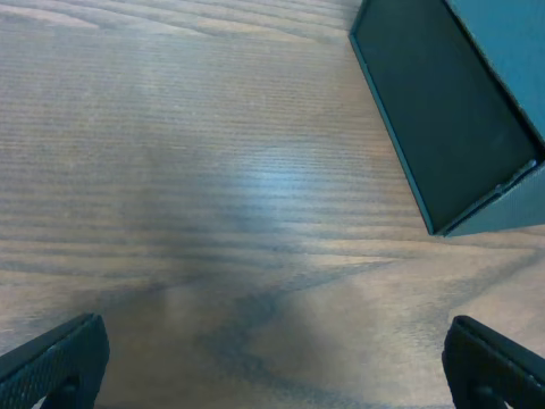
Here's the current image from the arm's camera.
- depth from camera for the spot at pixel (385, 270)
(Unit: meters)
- 0.206 metres
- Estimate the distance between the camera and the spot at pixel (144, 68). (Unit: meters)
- 0.245 metres
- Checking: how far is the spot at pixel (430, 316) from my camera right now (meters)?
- 0.198 metres
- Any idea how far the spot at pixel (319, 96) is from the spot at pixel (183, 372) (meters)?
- 0.195 metres
